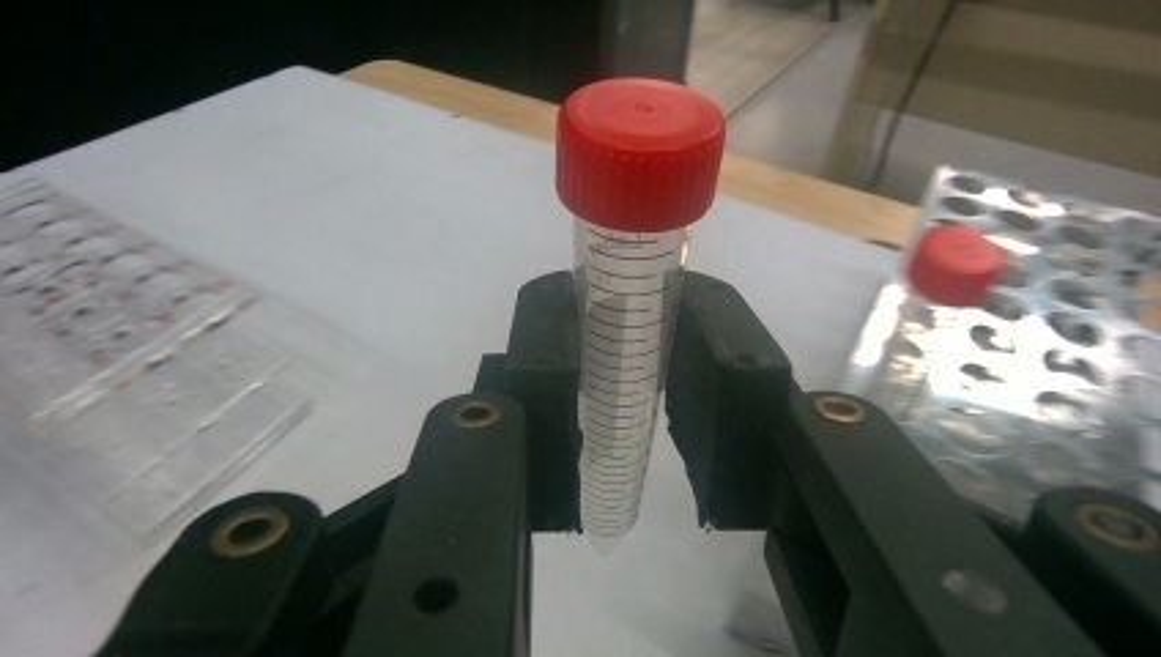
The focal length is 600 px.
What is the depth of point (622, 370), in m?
0.087
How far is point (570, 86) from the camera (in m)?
1.521
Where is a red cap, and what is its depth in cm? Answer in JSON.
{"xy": [639, 127], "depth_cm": 6.4}
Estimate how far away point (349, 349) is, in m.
0.302
